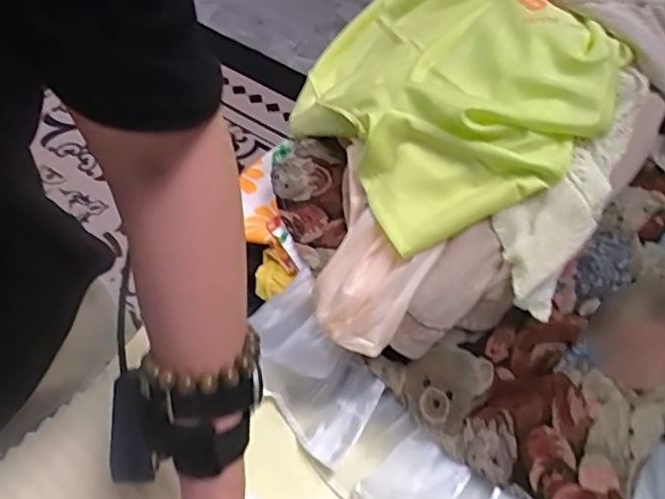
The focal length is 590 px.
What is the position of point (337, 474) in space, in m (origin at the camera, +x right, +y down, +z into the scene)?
(0.004, 0.207, 0.552)

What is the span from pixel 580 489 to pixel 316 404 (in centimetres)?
24.3

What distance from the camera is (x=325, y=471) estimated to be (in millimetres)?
539

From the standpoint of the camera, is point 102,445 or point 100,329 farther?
point 100,329

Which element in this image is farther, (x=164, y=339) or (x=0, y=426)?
(x=0, y=426)

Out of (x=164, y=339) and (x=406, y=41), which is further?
(x=406, y=41)

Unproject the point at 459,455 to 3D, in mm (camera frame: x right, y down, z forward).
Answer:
(113, 184, 538)

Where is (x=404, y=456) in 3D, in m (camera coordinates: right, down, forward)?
(0.065, 0.188, 0.546)

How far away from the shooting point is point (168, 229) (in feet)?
1.055

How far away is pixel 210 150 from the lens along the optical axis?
0.298 m

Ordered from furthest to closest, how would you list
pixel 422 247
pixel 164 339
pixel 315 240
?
pixel 315 240
pixel 422 247
pixel 164 339

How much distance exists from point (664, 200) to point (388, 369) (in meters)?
0.287

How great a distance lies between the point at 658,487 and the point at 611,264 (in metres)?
0.217

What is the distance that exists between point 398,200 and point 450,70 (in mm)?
137

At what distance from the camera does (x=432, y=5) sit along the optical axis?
608 mm

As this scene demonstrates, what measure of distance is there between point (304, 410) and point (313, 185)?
0.729ft

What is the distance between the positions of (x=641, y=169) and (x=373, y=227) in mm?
244

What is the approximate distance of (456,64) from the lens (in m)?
0.541

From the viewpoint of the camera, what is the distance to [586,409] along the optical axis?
1.755 feet

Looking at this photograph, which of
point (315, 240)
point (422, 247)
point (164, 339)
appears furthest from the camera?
point (315, 240)

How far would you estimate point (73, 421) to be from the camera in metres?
0.521

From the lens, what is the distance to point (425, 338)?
506 millimetres

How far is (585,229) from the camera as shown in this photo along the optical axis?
0.458 meters
